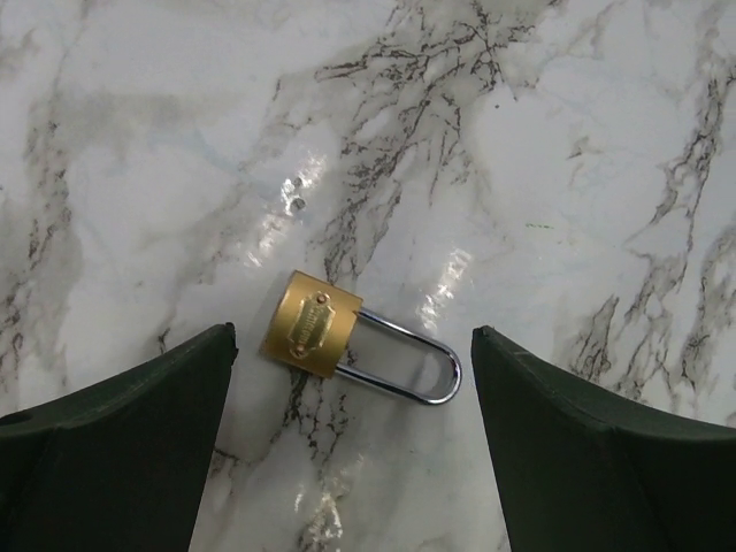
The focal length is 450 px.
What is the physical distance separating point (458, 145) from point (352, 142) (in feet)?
0.142

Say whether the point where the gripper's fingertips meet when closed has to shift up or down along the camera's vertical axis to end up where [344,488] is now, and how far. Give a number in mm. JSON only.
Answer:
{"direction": "down", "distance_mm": 56}

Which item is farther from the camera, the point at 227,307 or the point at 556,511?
the point at 227,307

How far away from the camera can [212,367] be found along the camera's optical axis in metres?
0.130

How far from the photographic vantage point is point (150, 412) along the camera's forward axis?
9.4 centimetres

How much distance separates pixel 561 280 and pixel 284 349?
11.9 centimetres

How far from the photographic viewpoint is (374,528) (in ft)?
0.538

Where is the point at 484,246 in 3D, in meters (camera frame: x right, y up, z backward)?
(0.046, 0.014, -0.181)

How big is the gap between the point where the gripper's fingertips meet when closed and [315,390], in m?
0.027

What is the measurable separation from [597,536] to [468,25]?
0.605ft

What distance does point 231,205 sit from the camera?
0.157m

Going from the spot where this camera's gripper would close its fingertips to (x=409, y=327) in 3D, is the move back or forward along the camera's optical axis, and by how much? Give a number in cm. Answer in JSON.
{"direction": "forward", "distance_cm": 2.2}

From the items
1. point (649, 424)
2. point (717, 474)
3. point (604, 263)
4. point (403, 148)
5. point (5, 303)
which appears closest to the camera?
point (717, 474)

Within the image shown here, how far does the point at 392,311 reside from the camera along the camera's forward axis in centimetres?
17.0

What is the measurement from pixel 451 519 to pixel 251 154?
6.11 inches

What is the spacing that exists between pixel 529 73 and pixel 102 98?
16.4cm

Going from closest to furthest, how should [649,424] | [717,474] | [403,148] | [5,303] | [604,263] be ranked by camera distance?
1. [717,474]
2. [649,424]
3. [5,303]
4. [403,148]
5. [604,263]

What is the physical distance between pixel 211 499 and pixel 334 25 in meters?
0.176

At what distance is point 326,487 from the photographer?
0.160 m

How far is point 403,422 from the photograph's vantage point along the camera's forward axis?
0.169m

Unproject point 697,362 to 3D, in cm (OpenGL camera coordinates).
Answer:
(15.1, -3.8, -20.6)

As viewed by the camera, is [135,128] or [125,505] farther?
[135,128]

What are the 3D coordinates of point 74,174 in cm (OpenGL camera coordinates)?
(-9.6, 3.5, -14.4)

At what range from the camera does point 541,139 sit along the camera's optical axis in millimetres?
190

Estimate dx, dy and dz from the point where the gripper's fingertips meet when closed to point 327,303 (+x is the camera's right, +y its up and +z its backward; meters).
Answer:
(-0.008, 0.012, -0.003)

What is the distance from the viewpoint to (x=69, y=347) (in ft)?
0.465
